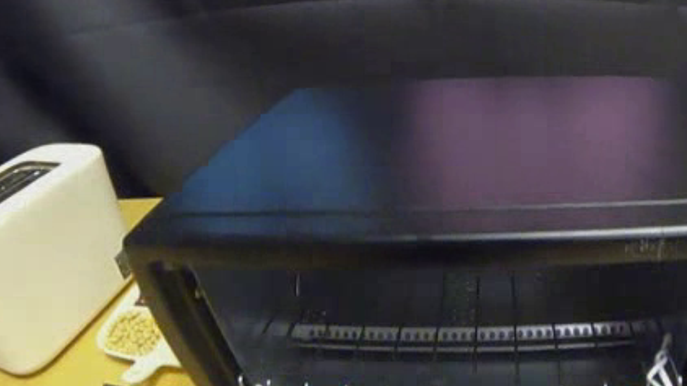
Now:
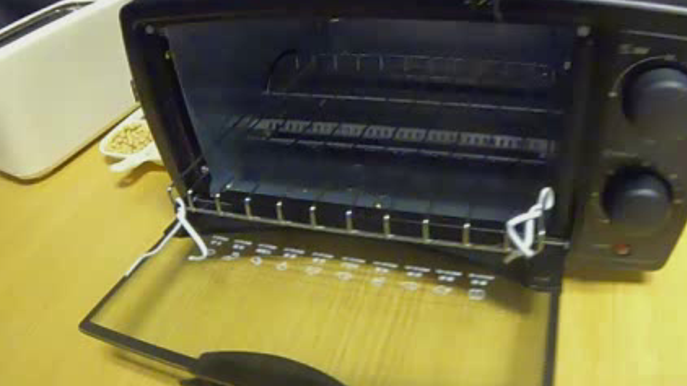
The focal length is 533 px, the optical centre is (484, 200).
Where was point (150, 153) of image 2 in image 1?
[166, 358]
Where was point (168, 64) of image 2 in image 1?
[199, 303]
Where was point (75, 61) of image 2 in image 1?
[51, 241]
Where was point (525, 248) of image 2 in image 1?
out of view
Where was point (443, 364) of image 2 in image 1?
out of view
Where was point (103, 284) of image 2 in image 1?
out of view
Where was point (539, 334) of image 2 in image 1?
out of view
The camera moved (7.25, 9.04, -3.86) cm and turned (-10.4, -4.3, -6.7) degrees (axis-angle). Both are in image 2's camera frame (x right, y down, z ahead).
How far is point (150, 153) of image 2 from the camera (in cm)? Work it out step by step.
In image 1: (166, 358)
Lens distortion: too large to triangulate
Estimated depth ≈ 41.2 cm
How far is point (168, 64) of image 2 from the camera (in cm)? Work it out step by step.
In image 1: (199, 303)
Lens distortion: too large to triangulate
Estimated depth ≈ 26.5 cm
